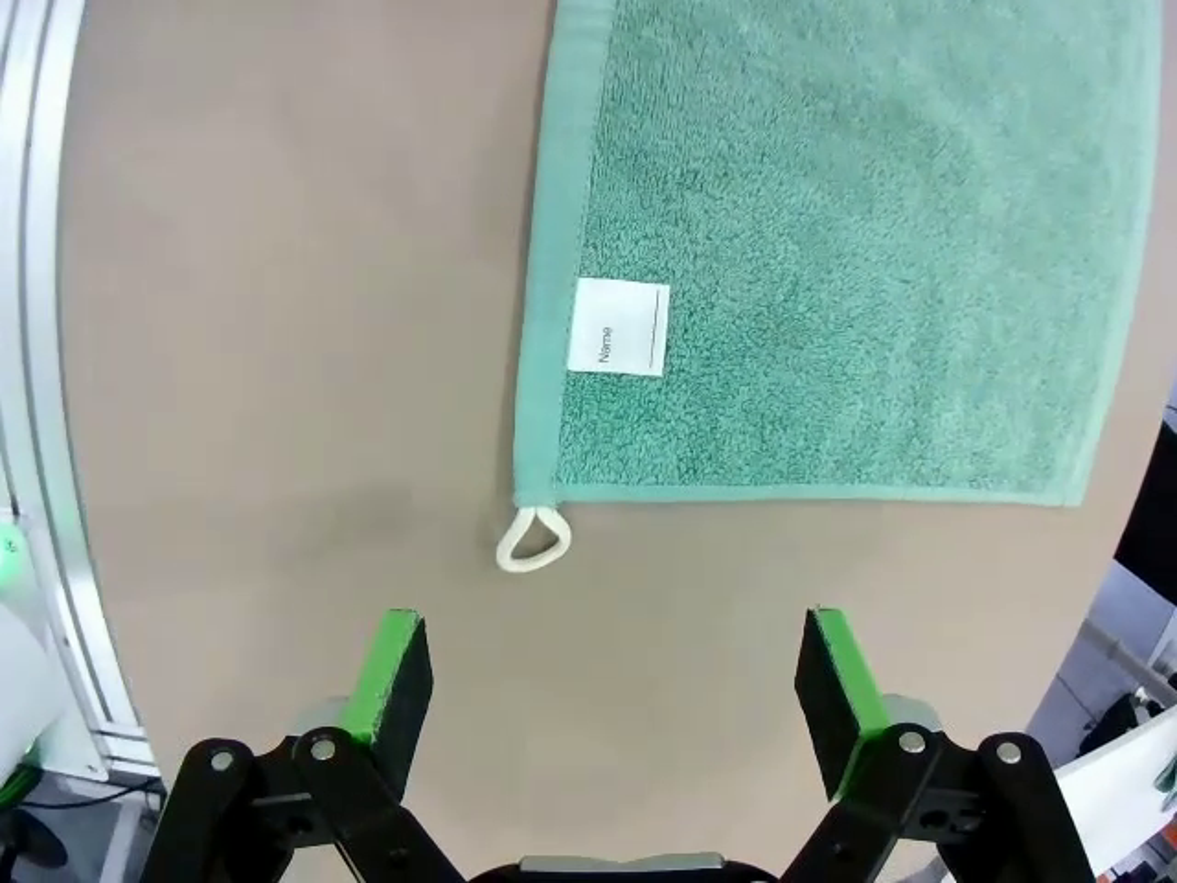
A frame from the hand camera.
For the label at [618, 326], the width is 3.3 cm.
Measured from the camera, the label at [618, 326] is 22.7 cm away.
